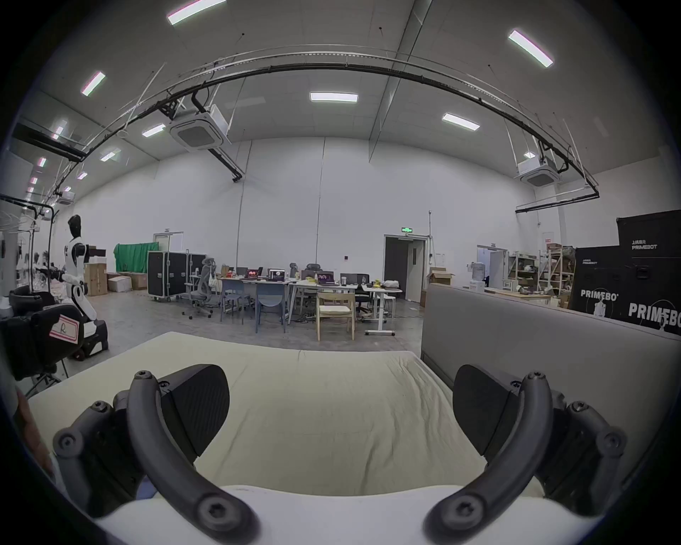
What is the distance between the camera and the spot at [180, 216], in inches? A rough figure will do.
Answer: 226 inches.
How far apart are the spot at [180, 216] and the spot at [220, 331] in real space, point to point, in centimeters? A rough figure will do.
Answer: 583 centimeters.
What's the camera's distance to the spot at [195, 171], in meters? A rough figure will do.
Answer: 5.71 meters.
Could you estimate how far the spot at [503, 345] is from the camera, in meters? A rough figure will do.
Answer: 0.55 meters.
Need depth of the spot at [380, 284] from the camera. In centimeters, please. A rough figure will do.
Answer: 340 centimeters.
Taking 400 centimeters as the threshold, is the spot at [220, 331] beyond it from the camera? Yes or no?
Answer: No.
